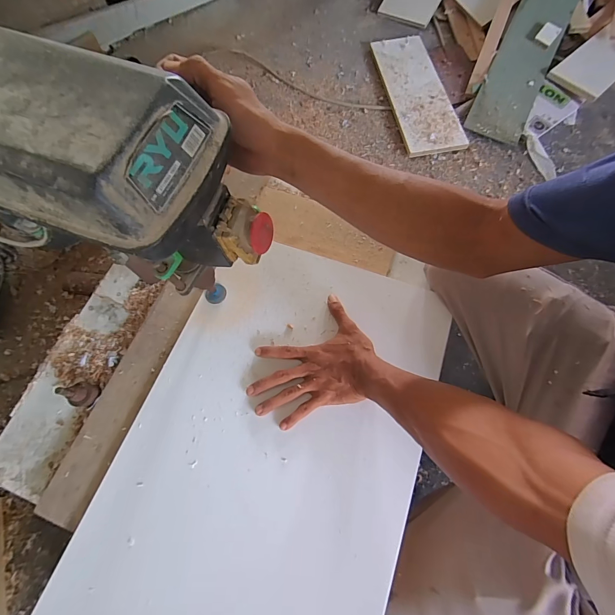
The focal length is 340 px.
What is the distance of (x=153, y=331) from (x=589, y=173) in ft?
1.902

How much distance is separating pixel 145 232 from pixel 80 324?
437mm

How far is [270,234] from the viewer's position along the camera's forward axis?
1.124ft

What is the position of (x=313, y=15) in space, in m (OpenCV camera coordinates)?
(0.019, -1.045, 1.169)

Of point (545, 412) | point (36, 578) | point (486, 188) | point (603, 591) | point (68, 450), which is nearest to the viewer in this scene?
point (603, 591)

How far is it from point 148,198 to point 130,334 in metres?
0.390

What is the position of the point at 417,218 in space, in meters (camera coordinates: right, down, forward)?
(0.113, -0.093, 0.347)

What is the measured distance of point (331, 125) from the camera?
0.995 metres

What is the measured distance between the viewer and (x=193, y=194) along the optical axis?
0.874ft

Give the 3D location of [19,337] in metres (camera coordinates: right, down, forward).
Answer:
(-0.675, 0.068, 0.817)

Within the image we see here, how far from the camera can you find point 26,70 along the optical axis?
0.255m

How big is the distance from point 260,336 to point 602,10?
4.733 ft

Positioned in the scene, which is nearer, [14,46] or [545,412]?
[14,46]

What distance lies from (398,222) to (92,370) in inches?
20.38

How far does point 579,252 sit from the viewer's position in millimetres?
289

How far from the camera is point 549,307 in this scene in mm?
451

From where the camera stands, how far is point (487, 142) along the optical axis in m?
0.935

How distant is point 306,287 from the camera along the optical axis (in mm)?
568

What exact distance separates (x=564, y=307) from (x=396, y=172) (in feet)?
0.990

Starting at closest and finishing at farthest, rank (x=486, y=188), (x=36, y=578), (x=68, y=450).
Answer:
1. (x=68, y=450)
2. (x=36, y=578)
3. (x=486, y=188)

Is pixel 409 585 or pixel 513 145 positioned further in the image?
pixel 513 145

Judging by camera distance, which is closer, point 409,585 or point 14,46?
point 14,46

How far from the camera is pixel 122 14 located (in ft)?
3.323
